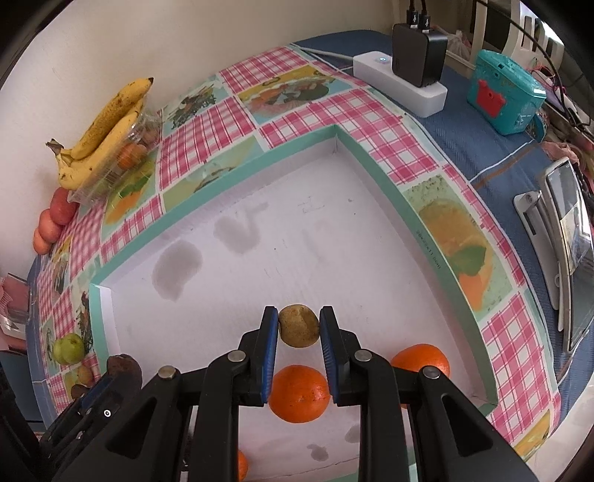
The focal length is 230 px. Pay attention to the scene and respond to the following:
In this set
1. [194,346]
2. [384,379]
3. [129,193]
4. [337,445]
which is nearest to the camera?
[384,379]

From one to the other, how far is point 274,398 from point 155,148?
0.33m

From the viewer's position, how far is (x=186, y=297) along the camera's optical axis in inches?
6.48

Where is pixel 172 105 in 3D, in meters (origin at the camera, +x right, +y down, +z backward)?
(-0.211, -0.257, -0.285)

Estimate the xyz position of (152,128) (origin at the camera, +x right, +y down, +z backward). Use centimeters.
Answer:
(-19.8, -17.5, -23.3)

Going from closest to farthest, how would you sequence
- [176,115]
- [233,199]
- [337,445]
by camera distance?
[337,445] → [233,199] → [176,115]

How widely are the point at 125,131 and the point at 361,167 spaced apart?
293 mm

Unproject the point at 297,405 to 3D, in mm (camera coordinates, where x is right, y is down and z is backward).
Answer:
(1, 78, -99)

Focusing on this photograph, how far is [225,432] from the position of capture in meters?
0.04

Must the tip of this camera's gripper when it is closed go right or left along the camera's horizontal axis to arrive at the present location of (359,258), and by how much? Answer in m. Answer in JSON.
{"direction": "right", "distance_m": 0.040}

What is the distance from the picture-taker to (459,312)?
10.5 centimetres

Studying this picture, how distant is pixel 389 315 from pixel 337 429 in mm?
83

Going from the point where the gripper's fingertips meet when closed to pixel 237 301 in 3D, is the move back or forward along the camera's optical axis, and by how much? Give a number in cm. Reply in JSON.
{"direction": "forward", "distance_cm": 2.5}

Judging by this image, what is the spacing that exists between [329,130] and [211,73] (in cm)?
31.2

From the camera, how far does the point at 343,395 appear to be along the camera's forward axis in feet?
0.21

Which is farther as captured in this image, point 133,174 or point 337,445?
point 133,174

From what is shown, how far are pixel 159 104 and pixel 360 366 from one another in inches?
18.39

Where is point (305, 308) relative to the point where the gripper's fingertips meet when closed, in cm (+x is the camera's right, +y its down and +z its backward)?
(0.4, -0.7, 0.4)

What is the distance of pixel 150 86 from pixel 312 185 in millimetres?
276

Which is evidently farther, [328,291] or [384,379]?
[328,291]

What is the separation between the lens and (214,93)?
26.1 centimetres

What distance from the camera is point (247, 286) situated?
0.512 ft

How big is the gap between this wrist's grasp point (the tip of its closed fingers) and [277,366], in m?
0.04

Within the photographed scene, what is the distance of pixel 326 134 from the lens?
0.506 ft

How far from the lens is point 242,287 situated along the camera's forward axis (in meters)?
0.16

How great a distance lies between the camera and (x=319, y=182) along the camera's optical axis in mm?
167
